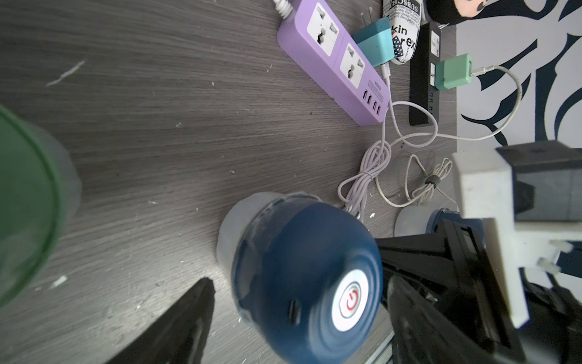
Prompt: With a left-right mirroring error, which side of the gripper would the black power strip at column 425, row 59 show up on in the camera image, right or left?
Response: Left

Prompt: With only the camera's flash lighting them and equally reflective surfaces, which should I tell someone will look brighter, the black power strip at column 425, row 59 or the red power symbol at column 354, row 291?
Response: The red power symbol

